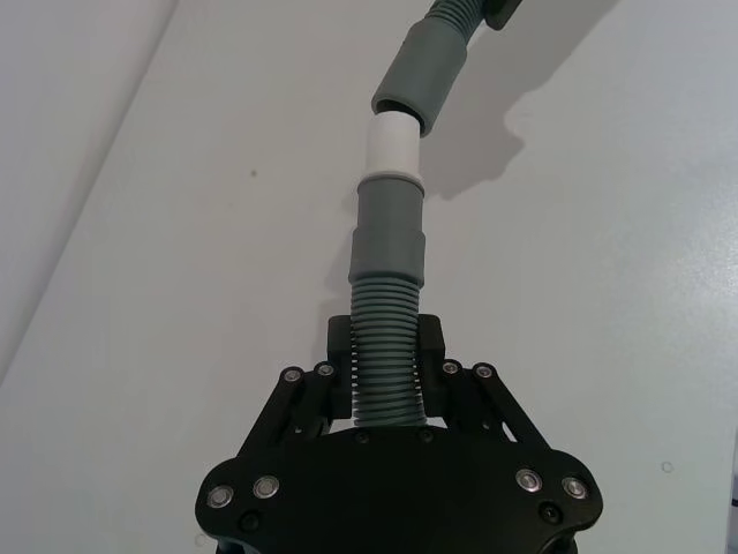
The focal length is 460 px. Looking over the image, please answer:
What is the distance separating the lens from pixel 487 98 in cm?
31.5

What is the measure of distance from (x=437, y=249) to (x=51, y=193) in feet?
0.98

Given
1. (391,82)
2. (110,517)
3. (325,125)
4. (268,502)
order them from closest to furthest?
(268,502) < (391,82) < (110,517) < (325,125)

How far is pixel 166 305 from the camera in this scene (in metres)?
0.29

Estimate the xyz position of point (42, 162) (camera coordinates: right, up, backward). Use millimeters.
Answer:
(-255, 91, -351)

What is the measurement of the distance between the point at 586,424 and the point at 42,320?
1.099 feet

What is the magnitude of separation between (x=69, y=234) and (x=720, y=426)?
0.41m

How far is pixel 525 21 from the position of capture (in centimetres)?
33.8

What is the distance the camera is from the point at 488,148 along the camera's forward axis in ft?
0.98

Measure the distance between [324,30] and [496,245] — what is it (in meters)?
0.24

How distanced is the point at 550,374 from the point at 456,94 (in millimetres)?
203

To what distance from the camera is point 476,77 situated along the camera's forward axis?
324 millimetres

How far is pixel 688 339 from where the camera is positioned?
0.761ft

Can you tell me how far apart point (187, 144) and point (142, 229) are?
0.246ft

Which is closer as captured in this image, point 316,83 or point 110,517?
point 110,517

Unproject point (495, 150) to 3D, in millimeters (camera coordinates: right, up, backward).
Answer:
(84, 84, -297)

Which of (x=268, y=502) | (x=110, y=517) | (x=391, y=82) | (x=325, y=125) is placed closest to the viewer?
(x=268, y=502)

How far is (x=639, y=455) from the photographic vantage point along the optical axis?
0.21 meters

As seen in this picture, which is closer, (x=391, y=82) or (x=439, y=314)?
(x=391, y=82)

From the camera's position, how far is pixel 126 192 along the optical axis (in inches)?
13.06

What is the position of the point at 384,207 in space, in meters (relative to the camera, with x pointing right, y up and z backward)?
(0.006, 0.025, -0.155)

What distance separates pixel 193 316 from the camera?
0.28m

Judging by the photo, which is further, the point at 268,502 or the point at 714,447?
the point at 714,447
